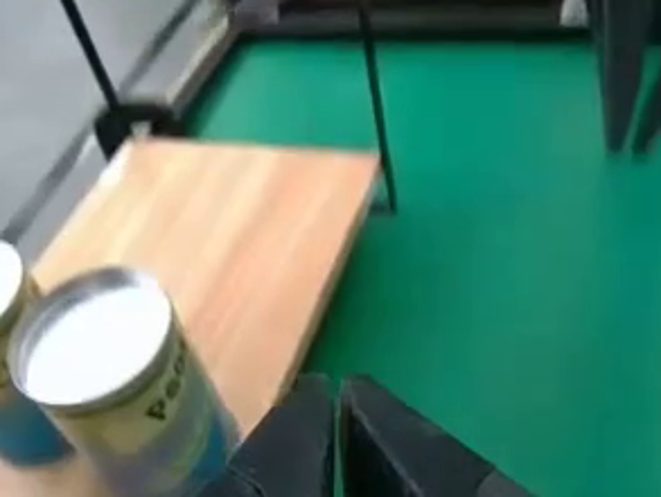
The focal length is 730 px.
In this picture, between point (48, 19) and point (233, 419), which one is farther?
point (48, 19)

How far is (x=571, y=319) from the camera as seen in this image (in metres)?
0.41

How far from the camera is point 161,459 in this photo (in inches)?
11.42

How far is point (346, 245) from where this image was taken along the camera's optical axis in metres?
0.43

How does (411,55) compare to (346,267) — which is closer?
(346,267)

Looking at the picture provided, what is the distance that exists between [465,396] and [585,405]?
5.8cm

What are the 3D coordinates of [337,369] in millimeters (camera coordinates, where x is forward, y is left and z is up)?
(416, -3, -69)

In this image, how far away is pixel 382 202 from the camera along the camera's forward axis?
0.50 metres

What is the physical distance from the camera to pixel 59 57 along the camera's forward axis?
8.602 ft

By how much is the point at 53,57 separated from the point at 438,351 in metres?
2.58

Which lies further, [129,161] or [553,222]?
[129,161]

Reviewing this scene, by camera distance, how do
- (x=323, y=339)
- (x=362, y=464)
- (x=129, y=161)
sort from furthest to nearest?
(x=129, y=161)
(x=323, y=339)
(x=362, y=464)

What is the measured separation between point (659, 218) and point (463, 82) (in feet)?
0.64

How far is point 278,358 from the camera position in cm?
37.4

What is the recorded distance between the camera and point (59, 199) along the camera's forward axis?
6.682 feet

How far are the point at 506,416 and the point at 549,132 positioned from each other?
0.23m

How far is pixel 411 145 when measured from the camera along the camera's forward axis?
54.2cm

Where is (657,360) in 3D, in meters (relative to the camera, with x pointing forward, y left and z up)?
(0.385, -0.166, -0.057)

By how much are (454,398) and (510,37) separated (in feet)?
1.10

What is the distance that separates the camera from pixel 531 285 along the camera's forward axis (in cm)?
43.4

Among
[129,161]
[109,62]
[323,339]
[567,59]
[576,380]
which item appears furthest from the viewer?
[109,62]

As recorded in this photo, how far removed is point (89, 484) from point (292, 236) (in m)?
0.18

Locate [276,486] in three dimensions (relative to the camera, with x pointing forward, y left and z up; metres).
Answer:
(0.069, 0.005, -0.023)
